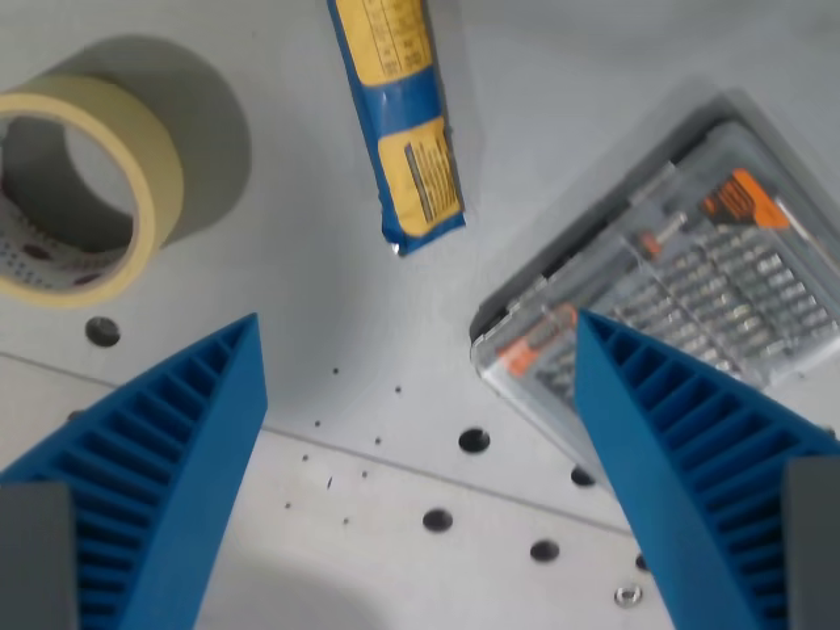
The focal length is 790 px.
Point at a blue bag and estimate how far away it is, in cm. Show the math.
Position in the image: (402, 122)
Edge pixels: (361, 128), (444, 108)
Apparent size = sqrt((444 - 361)^2 + (128 - 108)^2) = 85 px
Actual size: about 3.8 cm
Distance = focal length * actual size / apparent size = 790 * 3.8 / 85 = 35.3 cm
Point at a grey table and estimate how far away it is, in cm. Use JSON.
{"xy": [394, 432], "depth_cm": 45.2}
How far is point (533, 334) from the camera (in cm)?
40.5
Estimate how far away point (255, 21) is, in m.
0.357
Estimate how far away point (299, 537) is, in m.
0.483
